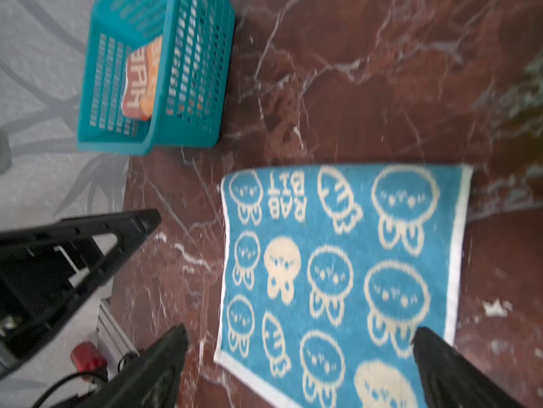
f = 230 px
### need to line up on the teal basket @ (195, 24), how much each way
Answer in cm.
Left: 11.9 centimetres; up: 14.6 centimetres.

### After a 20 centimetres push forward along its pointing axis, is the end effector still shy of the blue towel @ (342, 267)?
No.

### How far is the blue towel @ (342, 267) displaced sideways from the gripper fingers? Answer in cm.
Right: 4.5 centimetres.

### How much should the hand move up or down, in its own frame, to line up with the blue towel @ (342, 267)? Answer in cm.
Down: 5.9 centimetres.

